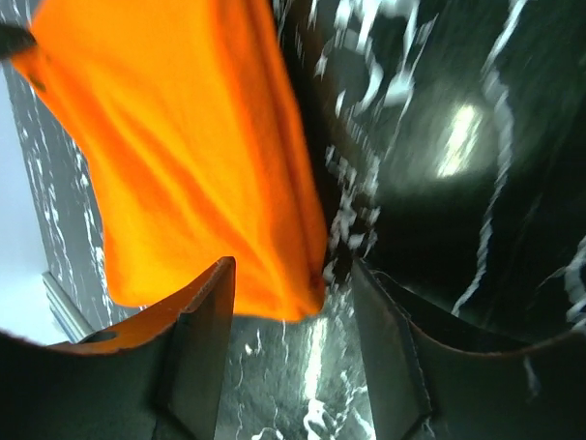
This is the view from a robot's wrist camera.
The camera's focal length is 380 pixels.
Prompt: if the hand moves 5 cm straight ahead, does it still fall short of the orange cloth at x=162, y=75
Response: Yes.

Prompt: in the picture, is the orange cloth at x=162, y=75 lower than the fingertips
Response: No.

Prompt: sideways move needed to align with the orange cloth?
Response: 6.1 cm left.

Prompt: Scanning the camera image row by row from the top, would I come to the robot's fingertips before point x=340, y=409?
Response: Yes.

